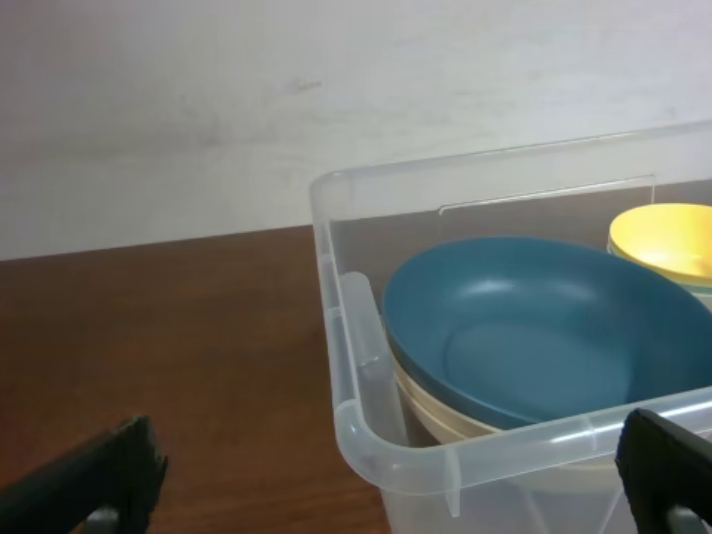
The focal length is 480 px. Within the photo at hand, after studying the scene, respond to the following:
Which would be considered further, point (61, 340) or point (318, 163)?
point (318, 163)

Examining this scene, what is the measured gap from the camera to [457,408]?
0.752 ft

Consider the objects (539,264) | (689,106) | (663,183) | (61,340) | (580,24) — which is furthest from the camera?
(689,106)

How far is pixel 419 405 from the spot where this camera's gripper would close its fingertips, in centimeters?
16.6

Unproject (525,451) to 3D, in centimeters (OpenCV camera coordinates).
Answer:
(5.2, 5.7, 14.3)

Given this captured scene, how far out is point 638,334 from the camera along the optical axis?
31.3 centimetres

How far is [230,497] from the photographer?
0.936ft

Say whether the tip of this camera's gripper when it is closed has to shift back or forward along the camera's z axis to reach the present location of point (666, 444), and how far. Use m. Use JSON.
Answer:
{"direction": "back", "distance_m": 0.020}

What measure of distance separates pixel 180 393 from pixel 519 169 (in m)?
0.314

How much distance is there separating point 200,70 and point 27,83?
0.189 metres

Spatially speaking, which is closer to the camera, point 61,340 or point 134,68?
point 61,340

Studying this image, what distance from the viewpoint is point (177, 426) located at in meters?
0.341

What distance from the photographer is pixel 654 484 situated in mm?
79

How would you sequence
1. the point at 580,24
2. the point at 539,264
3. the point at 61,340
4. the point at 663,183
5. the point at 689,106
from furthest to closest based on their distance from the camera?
the point at 689,106, the point at 580,24, the point at 61,340, the point at 663,183, the point at 539,264

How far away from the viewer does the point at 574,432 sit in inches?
5.62

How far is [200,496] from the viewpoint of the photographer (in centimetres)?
28.9

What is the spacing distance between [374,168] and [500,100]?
28.5 centimetres

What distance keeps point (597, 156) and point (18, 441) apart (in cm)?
47.9

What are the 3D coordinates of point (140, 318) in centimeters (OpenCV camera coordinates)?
(-20.3, 4.8, 47.2)

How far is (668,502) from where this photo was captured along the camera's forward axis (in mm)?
77

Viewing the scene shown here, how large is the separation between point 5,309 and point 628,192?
617 mm

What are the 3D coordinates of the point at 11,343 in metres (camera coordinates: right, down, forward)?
(-0.313, 0.070, 0.462)

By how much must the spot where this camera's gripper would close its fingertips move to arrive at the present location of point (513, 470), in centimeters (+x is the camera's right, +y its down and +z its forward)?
(4.2, 2.9, 4.9)

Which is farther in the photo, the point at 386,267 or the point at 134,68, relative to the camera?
the point at 134,68

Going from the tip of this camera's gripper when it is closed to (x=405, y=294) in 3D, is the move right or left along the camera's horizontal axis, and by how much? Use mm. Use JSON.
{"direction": "right", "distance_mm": 26}

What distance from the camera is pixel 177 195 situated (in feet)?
2.016
